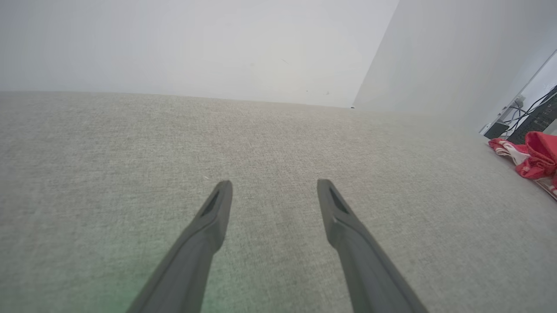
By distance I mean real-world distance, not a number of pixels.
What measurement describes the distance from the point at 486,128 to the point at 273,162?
135.5 centimetres

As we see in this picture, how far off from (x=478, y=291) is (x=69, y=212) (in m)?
0.246

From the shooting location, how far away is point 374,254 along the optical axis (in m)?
0.066

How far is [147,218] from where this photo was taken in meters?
0.117

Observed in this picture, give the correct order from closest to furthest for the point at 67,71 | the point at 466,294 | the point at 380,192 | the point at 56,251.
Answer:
the point at 56,251
the point at 466,294
the point at 380,192
the point at 67,71

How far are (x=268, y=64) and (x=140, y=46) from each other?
0.830ft

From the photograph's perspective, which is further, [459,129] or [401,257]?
[459,129]

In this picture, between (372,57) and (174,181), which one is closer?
(174,181)

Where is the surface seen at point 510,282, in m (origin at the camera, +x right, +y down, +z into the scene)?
(0.162, 0.093, 0.137)

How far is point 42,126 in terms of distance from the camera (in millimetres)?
163

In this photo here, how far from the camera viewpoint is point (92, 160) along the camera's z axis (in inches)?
5.63

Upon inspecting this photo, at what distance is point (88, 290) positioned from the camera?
0.086 metres

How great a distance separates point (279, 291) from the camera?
102 millimetres

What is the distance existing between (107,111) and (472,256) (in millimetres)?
329

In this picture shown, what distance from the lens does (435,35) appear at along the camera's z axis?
0.613 m

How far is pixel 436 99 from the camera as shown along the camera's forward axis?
0.786 meters

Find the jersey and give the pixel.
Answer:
(538, 158)

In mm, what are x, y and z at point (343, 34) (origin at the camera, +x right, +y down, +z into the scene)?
(155, -272, 504)
